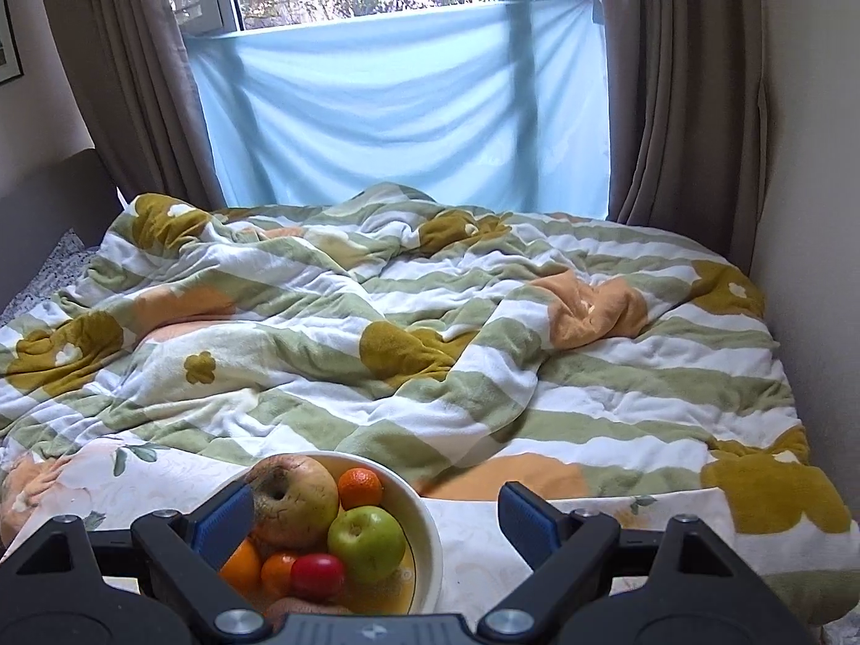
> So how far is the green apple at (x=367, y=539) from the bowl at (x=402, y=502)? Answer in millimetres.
53 mm.
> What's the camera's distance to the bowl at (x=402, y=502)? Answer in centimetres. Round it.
33 cm.
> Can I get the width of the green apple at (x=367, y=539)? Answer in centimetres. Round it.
5 cm.
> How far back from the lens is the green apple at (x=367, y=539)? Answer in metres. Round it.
0.28 m.
